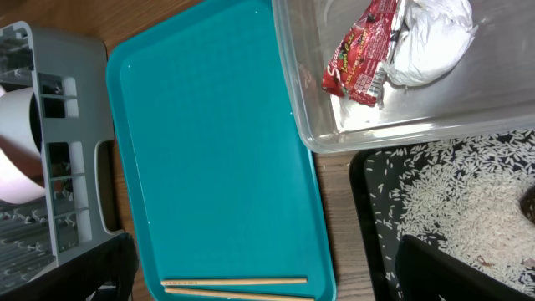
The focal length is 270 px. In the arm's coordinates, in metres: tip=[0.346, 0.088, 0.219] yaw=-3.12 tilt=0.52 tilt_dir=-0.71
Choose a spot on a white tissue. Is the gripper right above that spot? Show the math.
White tissue: pixel (433, 45)
Where the gripper would land: (344, 164)
Offset right in the image ~ 0.073 m
Offset up in the image ~ 0.111 m
Image right, in the arm's axes = (cos(yaw), sin(yaw)) = (cos(-3.12), sin(-3.12)) = (-1.000, -0.022)
Image up, in the arm's axes = (-sin(yaw), cos(yaw)) = (0.022, -1.000)
Move = offset right * image right + offset up * image up = 0.073 * (-1.000, -0.022) + 0.111 * (0.022, -1.000) = (-0.071, -0.113) m
New position = tip + move = (0.346, 0.088) + (-0.071, -0.113) = (0.275, -0.025) m
Distance to move = sqrt((-0.071)**2 + (-0.113)**2) = 0.133 m
Lined up (within 0.02 m)? 0.133 >= 0.02, so no
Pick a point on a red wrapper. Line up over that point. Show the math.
Red wrapper: pixel (354, 75)
Where the gripper would land: (344, 164)
Offset right in the image ~ 0.009 m
Offset up in the image ~ 0.094 m
Image right, in the arm's axes = (cos(yaw), sin(yaw)) = (cos(-3.12), sin(-3.12)) = (-1.000, -0.022)
Image up, in the arm's axes = (-sin(yaw), cos(yaw)) = (0.022, -1.000)
Move = offset right * image right + offset up * image up = 0.009 * (-1.000, -0.022) + 0.094 * (0.022, -1.000) = (-0.007, -0.094) m
New position = tip + move = (0.346, 0.088) + (-0.007, -0.094) = (0.339, -0.006) m
Distance to move = sqrt((-0.007)**2 + (-0.094)**2) = 0.094 m
Lined up before the move (within 0.02 m)? 0.094 >= 0.02, so no
